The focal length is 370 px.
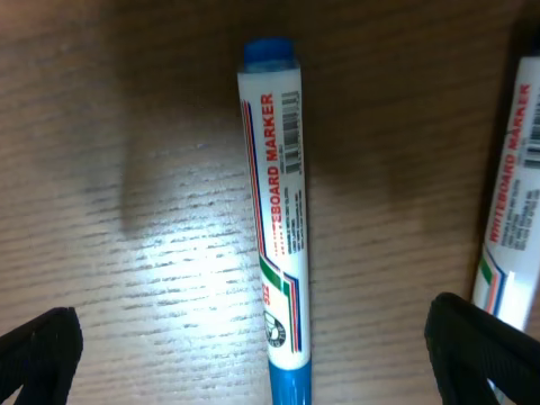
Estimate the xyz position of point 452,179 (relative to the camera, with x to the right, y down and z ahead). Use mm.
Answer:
(55, -7, 114)

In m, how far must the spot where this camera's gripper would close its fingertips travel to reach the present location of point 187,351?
0.053

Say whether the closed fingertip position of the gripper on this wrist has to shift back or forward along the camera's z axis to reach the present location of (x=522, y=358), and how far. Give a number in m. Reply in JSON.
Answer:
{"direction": "back", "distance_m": 0.026}

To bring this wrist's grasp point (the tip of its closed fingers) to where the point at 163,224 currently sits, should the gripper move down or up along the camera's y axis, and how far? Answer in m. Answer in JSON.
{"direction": "up", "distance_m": 0.027}

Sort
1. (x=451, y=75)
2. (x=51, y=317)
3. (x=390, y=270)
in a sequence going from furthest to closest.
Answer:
(x=390, y=270) > (x=451, y=75) > (x=51, y=317)

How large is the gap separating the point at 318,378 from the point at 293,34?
0.401 ft

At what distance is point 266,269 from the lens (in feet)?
0.353

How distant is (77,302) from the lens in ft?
0.415

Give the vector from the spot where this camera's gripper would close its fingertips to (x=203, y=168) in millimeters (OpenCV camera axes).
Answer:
(-13, -45, 15)

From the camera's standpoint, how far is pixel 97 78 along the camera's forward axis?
99 millimetres

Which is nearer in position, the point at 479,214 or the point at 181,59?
the point at 181,59

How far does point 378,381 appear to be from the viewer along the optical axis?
0.144 metres

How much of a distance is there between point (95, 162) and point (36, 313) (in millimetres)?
66

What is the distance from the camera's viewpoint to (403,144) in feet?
0.360

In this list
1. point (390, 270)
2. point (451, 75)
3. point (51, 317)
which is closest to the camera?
point (51, 317)

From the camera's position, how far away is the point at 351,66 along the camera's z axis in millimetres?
101

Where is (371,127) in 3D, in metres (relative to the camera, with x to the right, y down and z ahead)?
(0.029, -0.022, 0.107)

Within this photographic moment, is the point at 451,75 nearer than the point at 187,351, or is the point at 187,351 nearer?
the point at 451,75

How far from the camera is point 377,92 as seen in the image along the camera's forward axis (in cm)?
10.4

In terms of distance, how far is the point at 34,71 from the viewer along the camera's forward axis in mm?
97

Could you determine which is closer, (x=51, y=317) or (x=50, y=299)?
(x=51, y=317)

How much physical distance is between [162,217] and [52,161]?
3.8 centimetres

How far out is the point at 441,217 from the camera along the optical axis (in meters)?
0.119

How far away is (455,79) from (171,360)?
13.4 centimetres

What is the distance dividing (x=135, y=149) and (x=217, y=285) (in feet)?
0.175

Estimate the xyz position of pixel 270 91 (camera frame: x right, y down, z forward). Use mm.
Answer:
(0, -27, 87)

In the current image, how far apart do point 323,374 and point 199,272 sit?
0.209 feet
